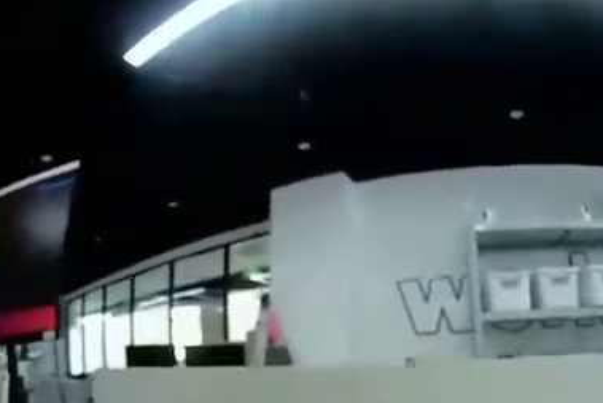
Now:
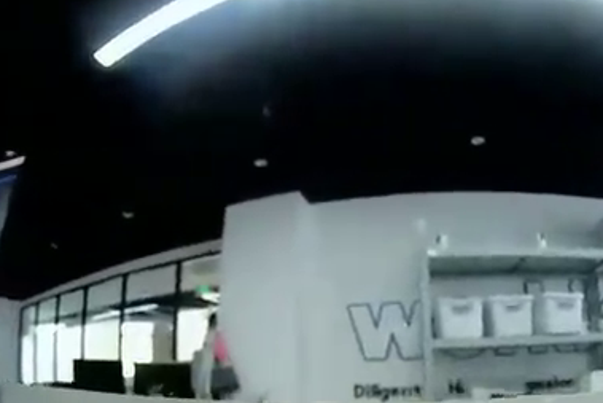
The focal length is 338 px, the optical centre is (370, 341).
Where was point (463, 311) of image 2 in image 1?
[512, 284]
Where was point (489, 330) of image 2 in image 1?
[536, 303]
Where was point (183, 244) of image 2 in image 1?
[230, 228]
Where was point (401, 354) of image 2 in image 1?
[451, 328]
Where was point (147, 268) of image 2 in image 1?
[194, 253]
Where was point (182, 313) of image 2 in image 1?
[232, 294]
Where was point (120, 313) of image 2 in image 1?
[168, 298]
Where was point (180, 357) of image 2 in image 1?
[232, 338]
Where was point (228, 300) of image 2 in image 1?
[278, 280]
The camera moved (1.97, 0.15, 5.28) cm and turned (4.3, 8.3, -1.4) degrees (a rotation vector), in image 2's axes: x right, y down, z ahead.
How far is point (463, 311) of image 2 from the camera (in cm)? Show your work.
Match in image 1: (512, 284)
Lens distortion: too large to triangulate
Depth by eye ≈ 196.3 cm
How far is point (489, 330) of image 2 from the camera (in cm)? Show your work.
Match in image 1: (536, 303)
Lens distortion: too large to triangulate
Depth by eye ≈ 199.0 cm
